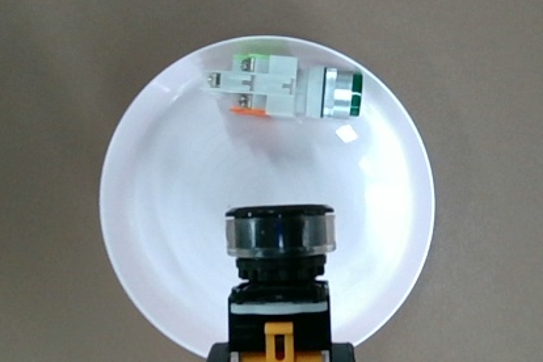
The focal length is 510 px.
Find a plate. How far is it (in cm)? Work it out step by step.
Position in the image: (188, 160)
Edges: (99, 206), (432, 180)
Size in pixels = √((432 - 99)² + (206 - 180)²) = 334 px
Physical size ≈ 18.5 cm
Distance from the camera = focal length × physical size / size in pixels = 510 × 18.5 / 334 = 28.2 cm
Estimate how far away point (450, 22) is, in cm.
28.7
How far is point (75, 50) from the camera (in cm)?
29.5
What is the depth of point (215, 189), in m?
0.295
